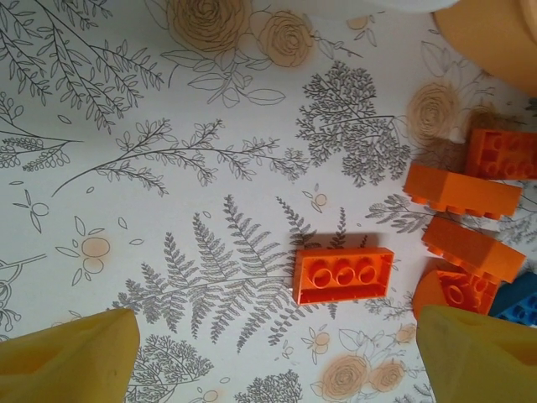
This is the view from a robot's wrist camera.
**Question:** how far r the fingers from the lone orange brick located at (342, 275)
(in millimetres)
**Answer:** 123

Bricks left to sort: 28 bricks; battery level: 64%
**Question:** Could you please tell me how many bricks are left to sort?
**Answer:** There are 28 bricks left to sort.

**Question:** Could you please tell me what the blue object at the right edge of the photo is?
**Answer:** It appears to be a blue toy building brick, only partly in view.

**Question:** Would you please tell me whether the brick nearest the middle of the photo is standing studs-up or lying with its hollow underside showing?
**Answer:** It is lying with its hollow underside showing, with three round tubes visible inside.

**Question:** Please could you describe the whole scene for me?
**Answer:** The photo looks down on a pale surface printed with ferns, leafy sprigs and peach-coloured flowers. Several toy building bricks lie towards the right, and one sits apart from the rest. Yellow gripper fingers show at the lower corners, and parts of a white object and an orange object are visible along the top.

